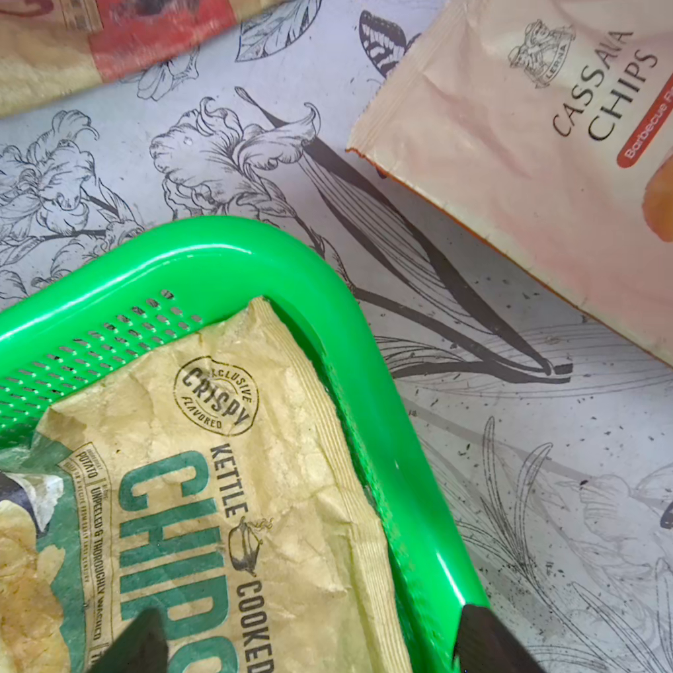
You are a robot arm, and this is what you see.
Is the tan CHIPS bag located at 178,498 currently to the left of your hand?
=> yes
Would the basket located at 98,338 be too far for the gripper if its fingertips can move just 10 in?
=> no
Assuming the basket located at 98,338 stays put, should the tan CHIPS bag located at 178,498 be carried down or up in the picture to reach it?
=> up
Would the fingertips go beyond being level with the tan CHIPS bag located at 178,498 if the gripper moved 3.3 in the way it points?
=> no
